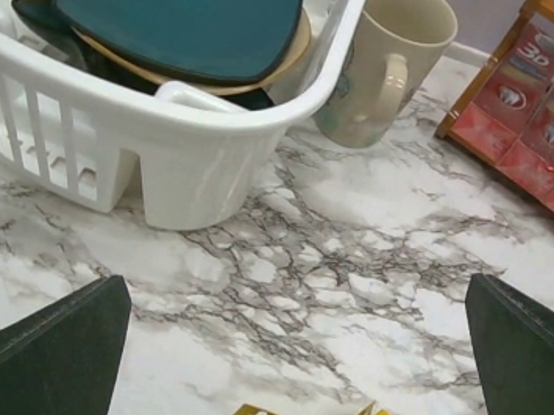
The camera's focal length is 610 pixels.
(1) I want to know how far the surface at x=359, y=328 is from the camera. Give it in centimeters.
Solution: 47.2 cm.
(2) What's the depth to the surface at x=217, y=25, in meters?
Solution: 0.508 m.
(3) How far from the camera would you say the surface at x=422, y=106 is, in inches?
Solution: 25.3 in.
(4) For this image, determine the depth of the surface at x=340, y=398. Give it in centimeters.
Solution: 43.6 cm.
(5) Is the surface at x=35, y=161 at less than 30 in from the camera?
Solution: Yes.
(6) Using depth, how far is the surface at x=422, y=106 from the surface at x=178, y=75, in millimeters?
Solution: 285 mm.
